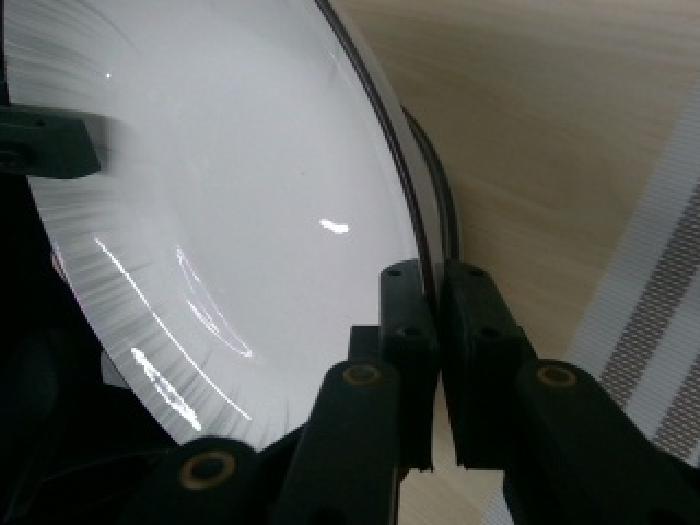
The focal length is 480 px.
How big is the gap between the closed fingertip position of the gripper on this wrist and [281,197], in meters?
0.062

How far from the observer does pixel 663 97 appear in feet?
0.505

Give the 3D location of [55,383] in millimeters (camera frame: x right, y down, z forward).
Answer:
(-242, 100, 407)

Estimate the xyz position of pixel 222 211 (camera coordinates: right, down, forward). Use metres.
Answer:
(-0.046, -0.018, 0.174)

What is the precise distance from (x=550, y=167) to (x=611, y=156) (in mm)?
22

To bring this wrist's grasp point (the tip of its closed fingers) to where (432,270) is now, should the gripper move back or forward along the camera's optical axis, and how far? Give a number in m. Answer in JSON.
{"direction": "back", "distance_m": 0.023}

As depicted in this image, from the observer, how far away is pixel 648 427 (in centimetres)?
15.2

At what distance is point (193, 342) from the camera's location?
0.643ft

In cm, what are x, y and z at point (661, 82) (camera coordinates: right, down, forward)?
(10.7, -6.2, 15.5)

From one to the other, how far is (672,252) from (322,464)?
0.149m

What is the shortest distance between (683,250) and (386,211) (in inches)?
4.15

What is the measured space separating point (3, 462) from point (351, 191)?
0.493 metres

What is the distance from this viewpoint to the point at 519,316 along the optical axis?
0.600 ft

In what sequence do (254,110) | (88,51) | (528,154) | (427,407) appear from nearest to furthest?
(427,407)
(254,110)
(88,51)
(528,154)

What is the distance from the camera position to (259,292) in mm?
175

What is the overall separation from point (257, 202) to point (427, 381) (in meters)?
0.108

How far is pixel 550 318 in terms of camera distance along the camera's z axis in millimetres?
175

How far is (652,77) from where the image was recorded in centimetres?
15.7

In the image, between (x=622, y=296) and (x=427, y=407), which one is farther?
(x=622, y=296)

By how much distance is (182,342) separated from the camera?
0.198 meters

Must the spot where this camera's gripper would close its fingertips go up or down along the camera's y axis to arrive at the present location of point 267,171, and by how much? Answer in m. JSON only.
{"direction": "up", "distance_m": 0.035}

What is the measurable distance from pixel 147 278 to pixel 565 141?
17.4cm

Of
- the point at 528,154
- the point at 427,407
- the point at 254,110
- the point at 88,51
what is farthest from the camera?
the point at 528,154

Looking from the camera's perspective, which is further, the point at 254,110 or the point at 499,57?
the point at 499,57

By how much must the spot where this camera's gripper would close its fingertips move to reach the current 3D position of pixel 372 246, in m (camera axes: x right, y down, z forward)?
(-0.010, -0.011, 0.015)

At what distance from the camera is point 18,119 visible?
166 mm

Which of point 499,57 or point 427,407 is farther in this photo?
point 499,57
